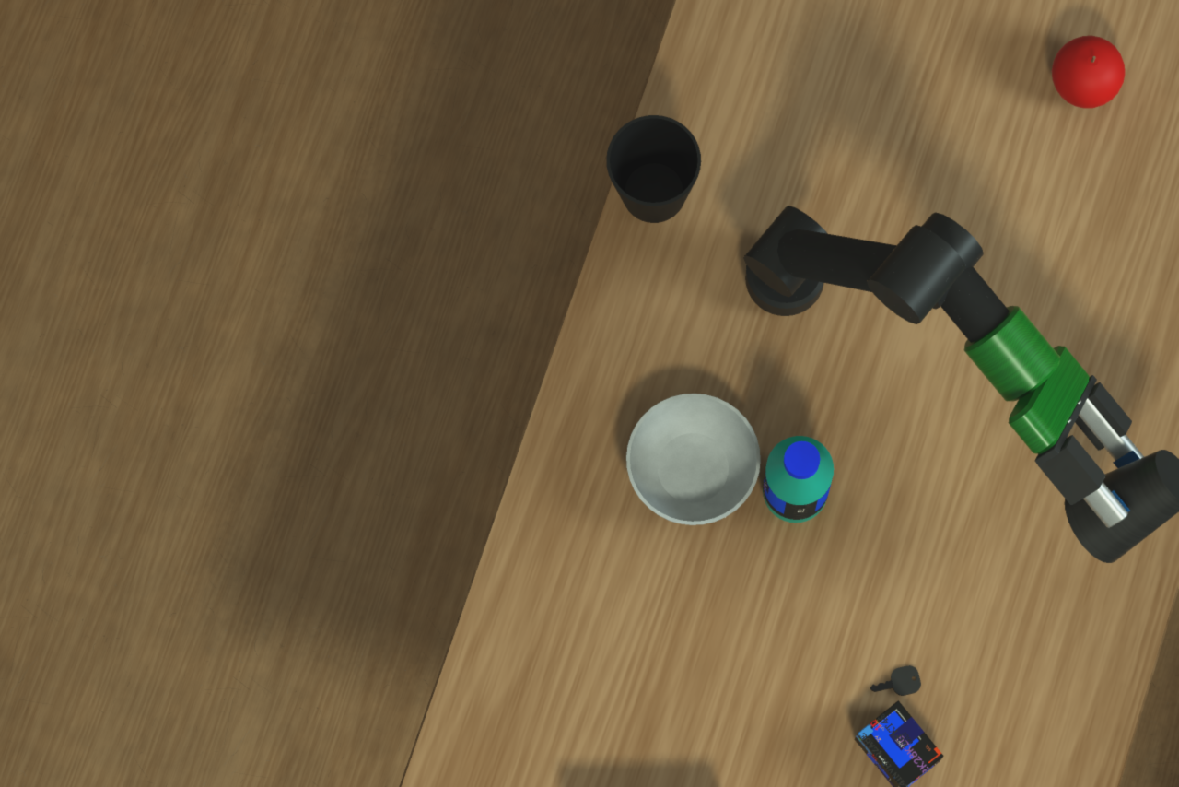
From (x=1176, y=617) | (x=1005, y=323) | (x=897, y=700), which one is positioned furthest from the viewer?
(x=1176, y=617)

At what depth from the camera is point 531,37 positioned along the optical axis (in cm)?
353.4

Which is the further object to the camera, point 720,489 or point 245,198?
point 245,198

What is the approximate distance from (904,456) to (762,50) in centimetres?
39.5

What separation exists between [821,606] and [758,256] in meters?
0.31

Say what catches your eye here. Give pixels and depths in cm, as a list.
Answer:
- bottle (798, 478): 263.4 cm
- cup (653, 166): 282.5 cm

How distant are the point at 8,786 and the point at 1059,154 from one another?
1.33 metres

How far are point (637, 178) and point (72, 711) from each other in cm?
97.4

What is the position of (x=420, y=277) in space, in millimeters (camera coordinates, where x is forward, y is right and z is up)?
(3474, -187, 128)

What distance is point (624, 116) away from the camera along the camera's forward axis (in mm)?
3511

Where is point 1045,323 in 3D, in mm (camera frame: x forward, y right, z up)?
(2788, 404, 62)

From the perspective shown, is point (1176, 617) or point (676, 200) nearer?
point (676, 200)

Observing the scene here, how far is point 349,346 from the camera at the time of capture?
3.46 m

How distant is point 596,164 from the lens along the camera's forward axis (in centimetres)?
349.9

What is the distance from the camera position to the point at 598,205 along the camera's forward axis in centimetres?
348.9

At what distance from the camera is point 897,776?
265.6 cm

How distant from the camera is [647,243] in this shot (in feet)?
9.23

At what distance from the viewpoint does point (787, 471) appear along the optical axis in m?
2.63
